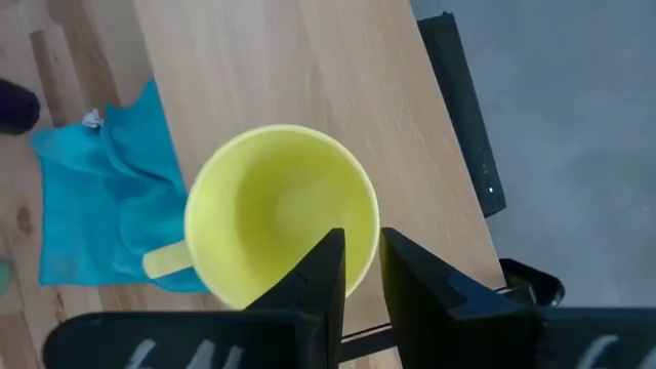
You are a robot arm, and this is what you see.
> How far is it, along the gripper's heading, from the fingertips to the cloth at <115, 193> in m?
That'd be 0.251 metres.
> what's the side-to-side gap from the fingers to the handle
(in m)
About 0.092 metres to the left, I think.
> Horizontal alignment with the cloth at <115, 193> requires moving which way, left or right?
Confirmed: left.
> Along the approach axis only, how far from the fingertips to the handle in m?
Roughly 0.041 metres ahead of the tips.
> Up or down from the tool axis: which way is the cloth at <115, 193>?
Move down.
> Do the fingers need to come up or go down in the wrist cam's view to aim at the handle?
Needs to go down.
